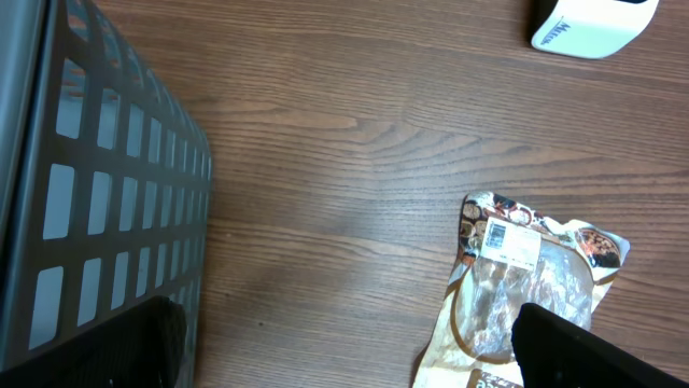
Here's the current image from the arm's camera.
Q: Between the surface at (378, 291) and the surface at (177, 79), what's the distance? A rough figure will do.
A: 30 cm
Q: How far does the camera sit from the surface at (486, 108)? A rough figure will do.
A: 37 cm
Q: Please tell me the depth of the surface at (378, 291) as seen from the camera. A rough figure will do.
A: 35 cm
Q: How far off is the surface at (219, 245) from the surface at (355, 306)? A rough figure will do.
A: 15 cm
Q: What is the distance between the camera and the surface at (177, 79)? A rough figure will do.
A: 36 cm
